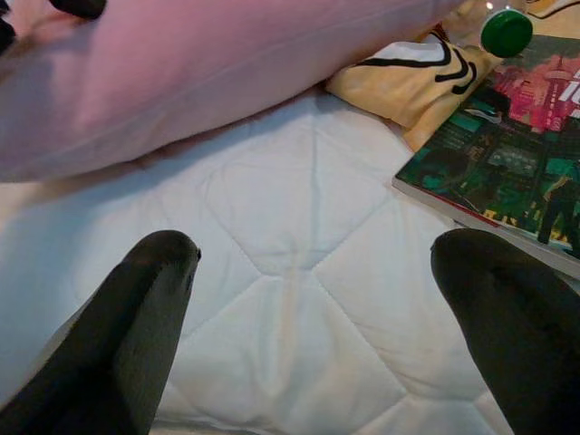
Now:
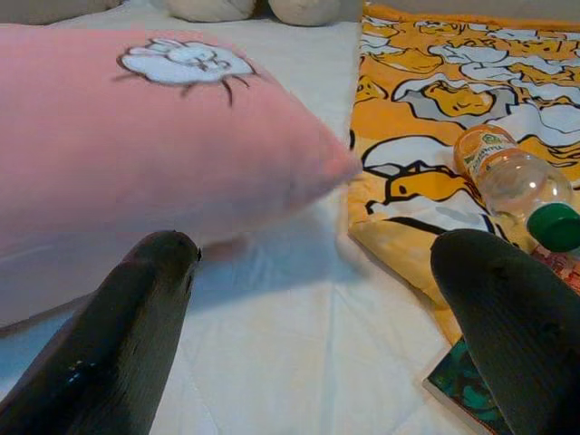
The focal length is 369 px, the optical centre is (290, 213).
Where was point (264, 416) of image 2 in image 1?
[267, 223]
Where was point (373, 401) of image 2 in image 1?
[352, 200]
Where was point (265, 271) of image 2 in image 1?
[254, 129]
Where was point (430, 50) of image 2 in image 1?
out of view
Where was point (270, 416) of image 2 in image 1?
[272, 222]
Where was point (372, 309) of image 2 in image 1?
[348, 141]
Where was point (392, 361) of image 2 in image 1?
[367, 172]
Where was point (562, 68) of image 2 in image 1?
out of view
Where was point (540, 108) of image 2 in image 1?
out of view
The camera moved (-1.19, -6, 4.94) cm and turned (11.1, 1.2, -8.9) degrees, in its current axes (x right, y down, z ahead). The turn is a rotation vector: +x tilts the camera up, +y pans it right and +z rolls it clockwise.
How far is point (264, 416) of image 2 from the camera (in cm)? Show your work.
Match in image 1: (267, 223)
Lens distortion: small
Without the rotation = (267, 223) rotated by (-11.1, -1.2, 8.9) degrees = (252, 291)
Disparity in y = 291 - 416 = -125 px
Pixels from centre = 291 - 213 = 78 px
Depth = (focal length * move down - pixels from centre * move ahead) / disparity = (369 * (-6) - 78 * 4.94) / (-125) = (-2214 - 385.32) / (-125) = -2599.32 / (-125) = 20.8 cm
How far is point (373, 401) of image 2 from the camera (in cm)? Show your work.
Match in image 1: (352, 200)
Lens distortion: small
Without the rotation = (352, 200) rotated by (-11.1, -1.2, 8.9) degrees = (341, 281)
Disparity in y = 281 - 401 = -120 px
Pixels from centre = 281 - 213 = 68 px
Depth = (focal length * move down - pixels from centre * move ahead) / disparity = (369 * (-6) - 68 * 4.94) / (-120) = (-2214 - 335.92) / (-120) = -2549.92 / (-120) = 21.2 cm
